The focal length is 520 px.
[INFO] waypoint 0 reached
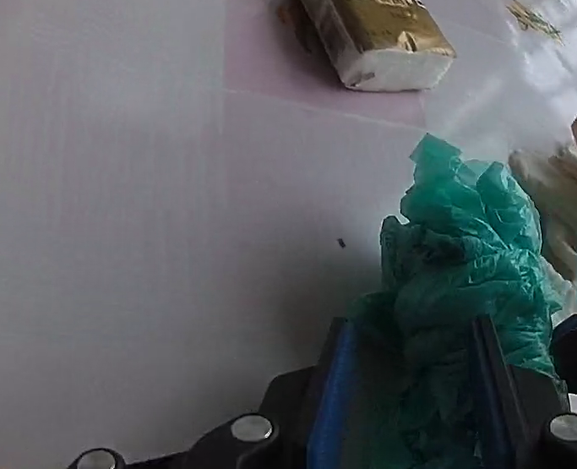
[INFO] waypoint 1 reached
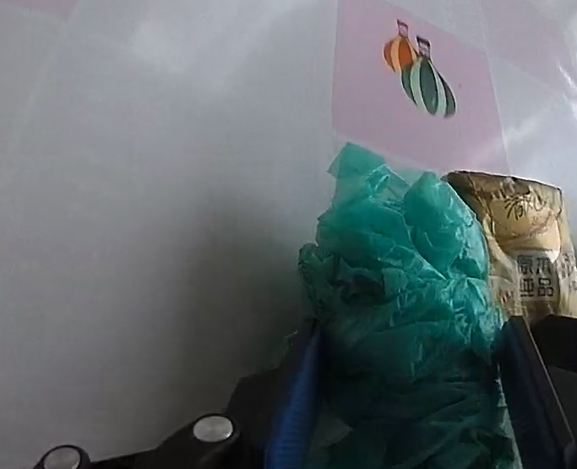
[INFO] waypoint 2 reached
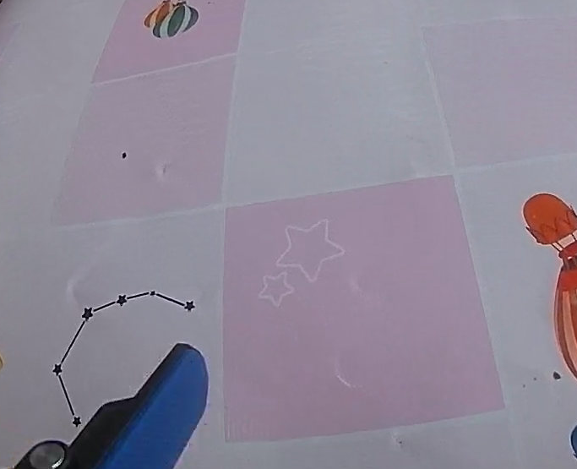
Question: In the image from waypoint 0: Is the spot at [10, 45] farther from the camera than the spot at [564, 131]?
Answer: No.

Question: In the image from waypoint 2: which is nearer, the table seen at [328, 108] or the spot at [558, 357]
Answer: The spot at [558, 357].

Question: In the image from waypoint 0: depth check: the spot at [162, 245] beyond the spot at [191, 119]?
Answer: No.

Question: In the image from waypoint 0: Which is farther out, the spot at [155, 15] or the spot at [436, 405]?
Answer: The spot at [155, 15].

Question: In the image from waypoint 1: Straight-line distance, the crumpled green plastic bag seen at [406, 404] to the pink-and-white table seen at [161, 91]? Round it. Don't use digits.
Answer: Five inches.

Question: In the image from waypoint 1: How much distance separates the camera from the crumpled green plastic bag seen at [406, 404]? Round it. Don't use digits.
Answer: Four inches.

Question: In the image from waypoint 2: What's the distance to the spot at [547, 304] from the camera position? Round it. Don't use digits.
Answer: Seven inches.

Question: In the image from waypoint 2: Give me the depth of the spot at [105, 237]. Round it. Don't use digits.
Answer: Nine inches.

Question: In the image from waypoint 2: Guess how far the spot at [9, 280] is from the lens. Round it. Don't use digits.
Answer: Nine inches.

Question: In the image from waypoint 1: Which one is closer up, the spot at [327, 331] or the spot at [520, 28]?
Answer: The spot at [327, 331].

